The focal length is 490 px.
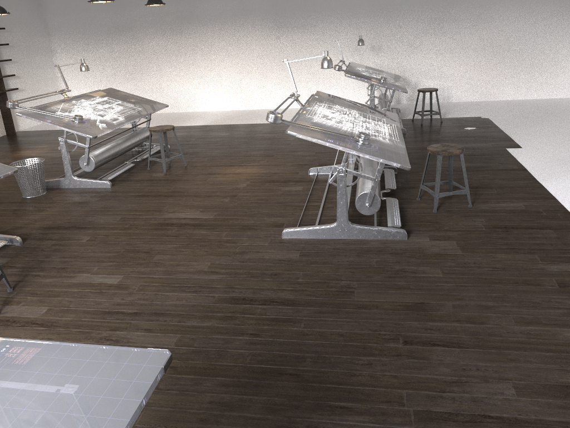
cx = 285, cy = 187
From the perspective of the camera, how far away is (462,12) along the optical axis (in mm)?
8958

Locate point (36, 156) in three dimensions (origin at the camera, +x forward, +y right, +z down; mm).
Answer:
(7347, -3704, -475)

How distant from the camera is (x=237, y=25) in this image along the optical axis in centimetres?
971

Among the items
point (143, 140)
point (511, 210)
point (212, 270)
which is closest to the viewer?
point (212, 270)

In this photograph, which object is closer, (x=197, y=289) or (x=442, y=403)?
(x=442, y=403)

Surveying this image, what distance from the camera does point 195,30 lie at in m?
9.88

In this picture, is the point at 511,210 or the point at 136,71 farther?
the point at 136,71

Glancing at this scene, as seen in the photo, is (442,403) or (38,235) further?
(38,235)

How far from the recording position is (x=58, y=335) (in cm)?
286

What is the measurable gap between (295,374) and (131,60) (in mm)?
9262

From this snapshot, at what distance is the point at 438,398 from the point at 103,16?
33.0ft

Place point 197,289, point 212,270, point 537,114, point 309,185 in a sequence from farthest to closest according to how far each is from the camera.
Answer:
1. point 537,114
2. point 309,185
3. point 212,270
4. point 197,289

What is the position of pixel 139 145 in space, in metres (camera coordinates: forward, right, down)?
(7.26, -2.14, -0.63)

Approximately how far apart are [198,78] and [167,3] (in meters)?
1.56

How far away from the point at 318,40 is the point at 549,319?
7753mm

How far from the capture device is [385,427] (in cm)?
207

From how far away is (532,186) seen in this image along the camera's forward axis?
15.5ft

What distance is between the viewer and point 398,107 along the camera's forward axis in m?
9.29

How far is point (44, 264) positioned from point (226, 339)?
1.87 m

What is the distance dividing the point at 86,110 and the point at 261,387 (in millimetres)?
4690

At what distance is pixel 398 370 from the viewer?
7.85 feet

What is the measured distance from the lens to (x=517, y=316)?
275 cm

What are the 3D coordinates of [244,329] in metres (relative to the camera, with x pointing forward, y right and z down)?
(2.80, -0.23, 0.80)
